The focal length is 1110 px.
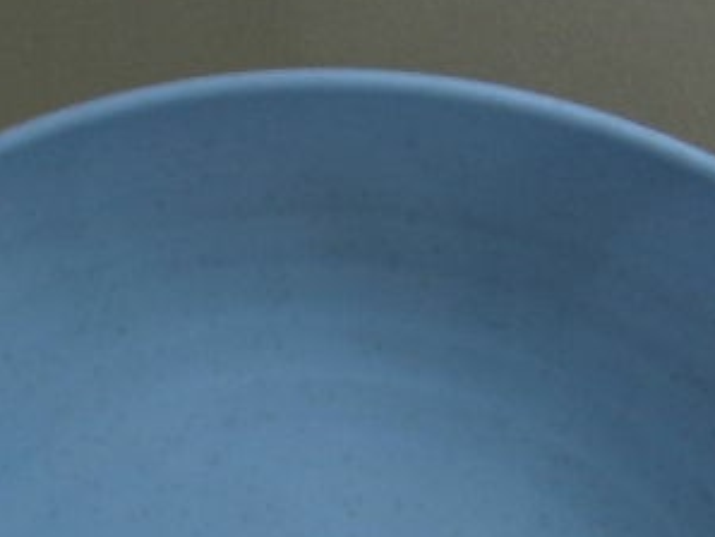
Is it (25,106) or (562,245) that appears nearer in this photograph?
(562,245)

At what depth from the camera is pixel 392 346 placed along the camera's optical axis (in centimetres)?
16.5

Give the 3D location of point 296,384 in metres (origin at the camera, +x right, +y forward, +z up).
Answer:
(-0.009, 0.166, -0.017)

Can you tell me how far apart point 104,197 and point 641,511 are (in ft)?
0.291

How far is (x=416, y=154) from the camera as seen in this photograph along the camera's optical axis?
15.2 cm

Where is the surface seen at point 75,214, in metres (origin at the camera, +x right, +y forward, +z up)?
(-0.039, 0.151, 0.007)

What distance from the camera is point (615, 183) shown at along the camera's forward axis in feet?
0.499

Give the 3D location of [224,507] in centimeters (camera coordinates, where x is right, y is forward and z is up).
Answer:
(-2.0, 16.4, -3.6)

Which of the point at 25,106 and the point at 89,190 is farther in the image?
the point at 25,106

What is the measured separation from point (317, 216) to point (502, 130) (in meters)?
0.028

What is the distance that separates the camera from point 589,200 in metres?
0.154

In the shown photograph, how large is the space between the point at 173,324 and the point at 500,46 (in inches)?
2.57

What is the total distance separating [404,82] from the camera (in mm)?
147

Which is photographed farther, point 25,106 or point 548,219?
point 25,106

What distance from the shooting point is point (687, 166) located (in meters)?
0.150

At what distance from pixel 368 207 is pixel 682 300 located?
4.5cm

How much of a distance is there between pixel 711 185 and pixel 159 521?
0.091 meters

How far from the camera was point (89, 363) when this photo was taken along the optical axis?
16.1cm

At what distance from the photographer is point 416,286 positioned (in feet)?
0.531

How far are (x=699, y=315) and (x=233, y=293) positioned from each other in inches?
2.56

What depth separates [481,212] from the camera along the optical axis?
156 millimetres
